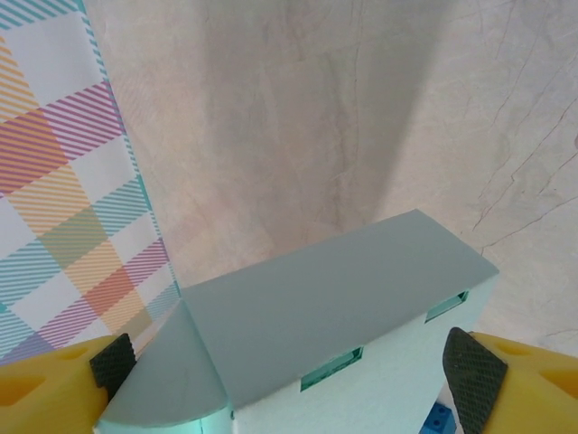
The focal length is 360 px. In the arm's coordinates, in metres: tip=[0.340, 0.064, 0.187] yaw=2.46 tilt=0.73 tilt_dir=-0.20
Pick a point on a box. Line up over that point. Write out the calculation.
Box: pixel (334, 307)
Where the gripper would land: (290, 352)
Offset right in the image ≈ 0.001 m
Offset up in the image ≈ -0.002 m
Image right, in the arm's axes = (cos(yaw), sin(yaw)) = (cos(2.46), sin(2.46)) = (-0.777, 0.630)
Image up, in the arm's axes = (-sin(yaw), cos(yaw)) = (-0.630, -0.777)
Move = offset right × image right + offset up × image up = 0.001 × (-0.777, 0.630) + (-0.002) × (-0.630, -0.777) = (0.000, 0.002) m
Goal = tip + move = (0.340, 0.064) + (0.000, 0.002) = (0.340, 0.066) m
Length of the move = √(0.000² + 0.002²) = 0.002 m
Lined up before the move (within 0.02 m)? 0.002 < 0.02, so yes
